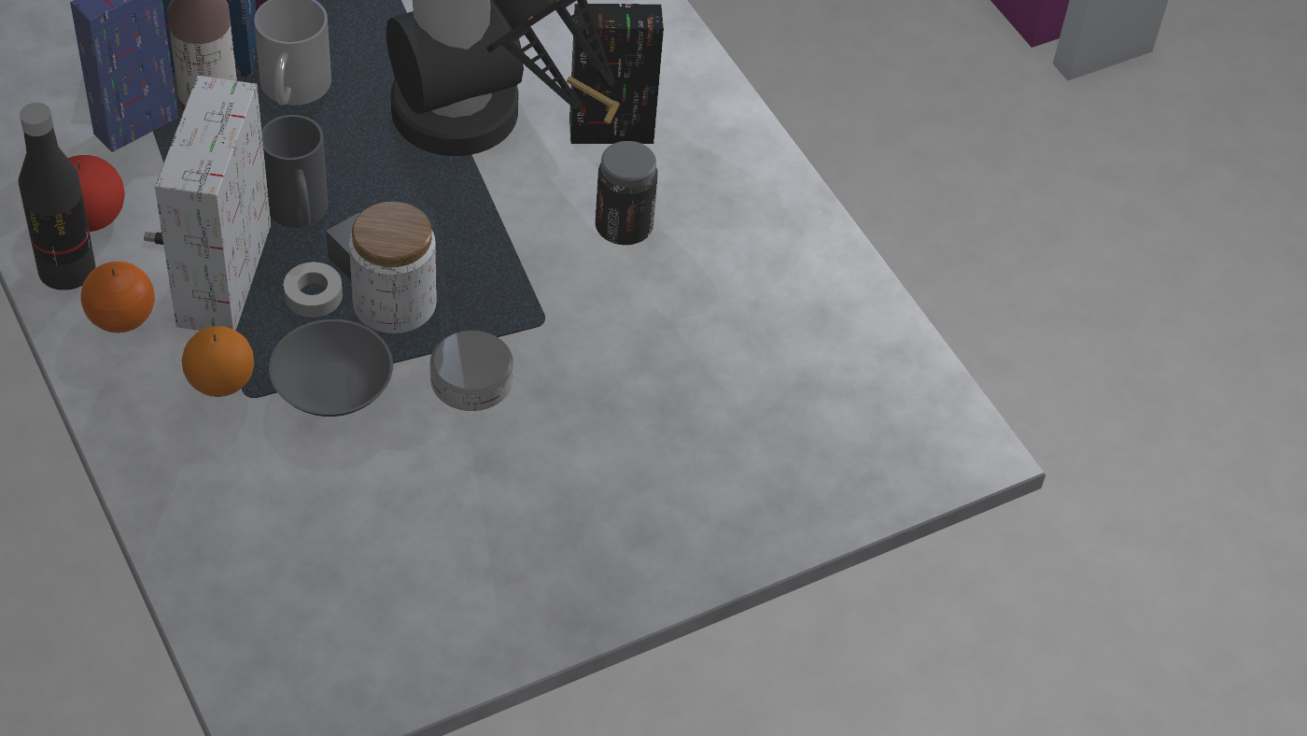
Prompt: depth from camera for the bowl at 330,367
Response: 2.39 metres

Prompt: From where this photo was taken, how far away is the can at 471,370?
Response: 2.36 metres

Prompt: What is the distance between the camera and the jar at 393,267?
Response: 2.35 metres

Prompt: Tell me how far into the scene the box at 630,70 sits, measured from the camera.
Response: 2.54 metres

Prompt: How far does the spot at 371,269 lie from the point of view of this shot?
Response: 2.35 metres

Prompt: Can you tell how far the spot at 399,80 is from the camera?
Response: 2.58 metres

